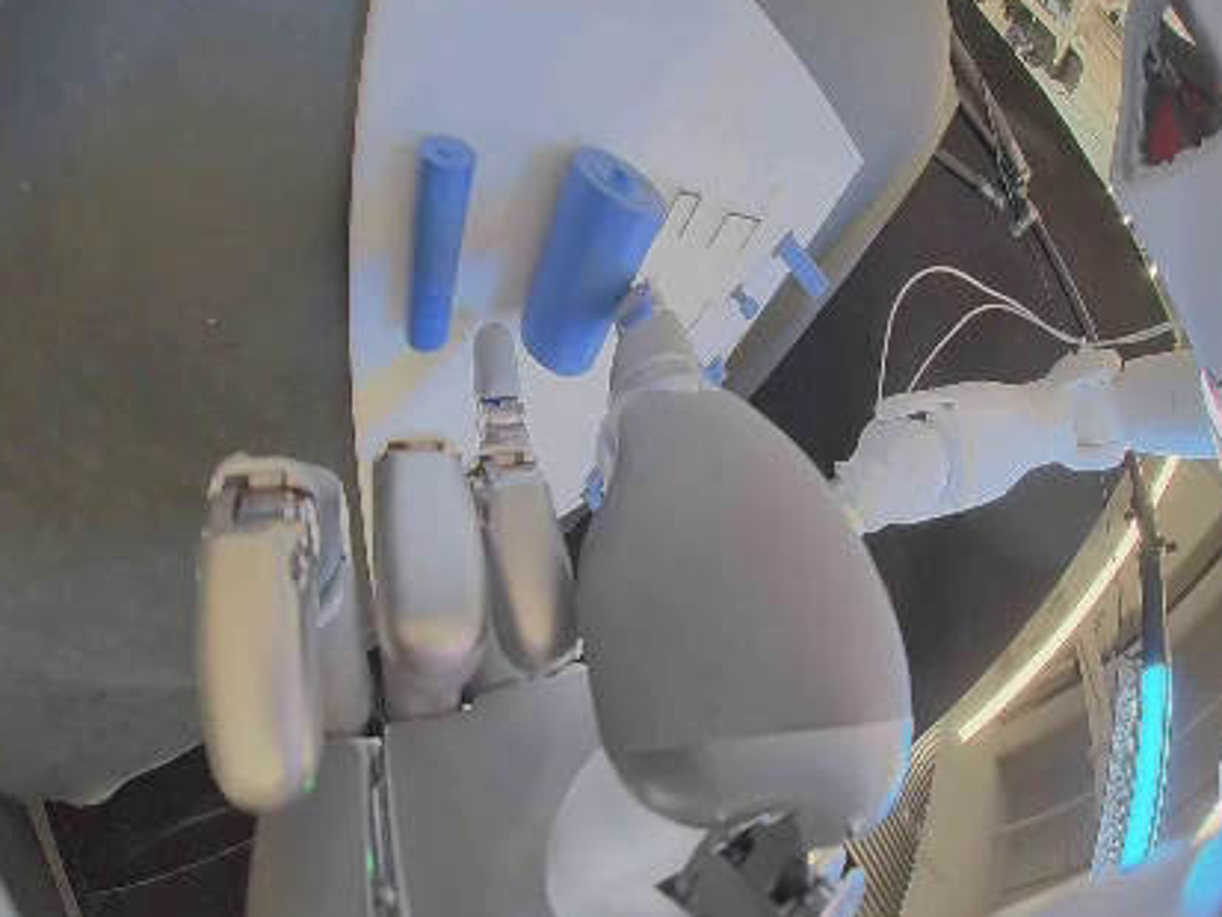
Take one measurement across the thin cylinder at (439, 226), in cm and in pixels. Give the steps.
True size ≈ 4.9 cm
Opposite edges: (426, 351), (449, 136)
Size in the image = √((449 − 426)² + (351 − 136)²) = 216 px
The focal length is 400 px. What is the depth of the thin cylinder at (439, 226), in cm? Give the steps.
Distance from the camera = focal length × true size ÷ size in the image = 400 × 4.9 ÷ 216 = 9.1 cm
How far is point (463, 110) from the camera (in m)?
0.08
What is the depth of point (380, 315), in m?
0.11
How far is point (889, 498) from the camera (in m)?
0.34
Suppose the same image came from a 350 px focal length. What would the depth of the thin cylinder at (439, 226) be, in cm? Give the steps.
Distance from the camera = focal length × true size ÷ size in the image = 350 × 4.9 ÷ 216 = 7.9 cm
